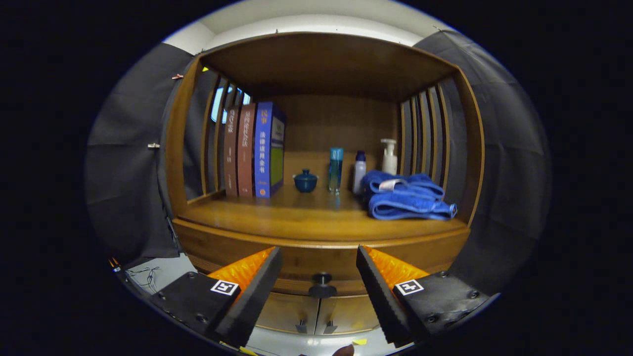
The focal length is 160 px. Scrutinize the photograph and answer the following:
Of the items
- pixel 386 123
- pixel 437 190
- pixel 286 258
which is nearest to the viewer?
pixel 286 258

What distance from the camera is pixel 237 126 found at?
0.34m

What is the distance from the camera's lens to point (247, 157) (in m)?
0.36

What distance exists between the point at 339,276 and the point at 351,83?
1.717 feet

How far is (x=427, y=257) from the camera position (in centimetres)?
19.5

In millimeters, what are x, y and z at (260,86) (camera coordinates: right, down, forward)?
(-186, -348, 390)

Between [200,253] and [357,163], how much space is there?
43.9cm

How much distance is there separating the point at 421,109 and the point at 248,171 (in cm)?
51.0

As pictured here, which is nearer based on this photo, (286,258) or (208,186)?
(286,258)

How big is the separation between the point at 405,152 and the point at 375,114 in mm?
183

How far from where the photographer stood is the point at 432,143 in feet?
1.05

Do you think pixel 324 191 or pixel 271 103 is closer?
pixel 271 103

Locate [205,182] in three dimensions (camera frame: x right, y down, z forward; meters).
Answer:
(-0.251, -0.006, 0.290)

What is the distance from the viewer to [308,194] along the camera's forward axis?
0.42 meters

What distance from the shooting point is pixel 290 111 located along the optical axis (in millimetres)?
497

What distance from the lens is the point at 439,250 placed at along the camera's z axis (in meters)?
0.19

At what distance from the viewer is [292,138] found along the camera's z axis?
20.21 inches

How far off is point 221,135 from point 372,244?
0.42m

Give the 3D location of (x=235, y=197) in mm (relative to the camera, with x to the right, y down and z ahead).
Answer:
(-211, 36, 362)

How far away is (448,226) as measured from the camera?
211mm

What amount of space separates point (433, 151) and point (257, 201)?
44.2 centimetres

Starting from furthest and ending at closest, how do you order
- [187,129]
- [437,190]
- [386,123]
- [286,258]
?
[187,129] > [386,123] > [437,190] > [286,258]

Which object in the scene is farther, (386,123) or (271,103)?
(386,123)
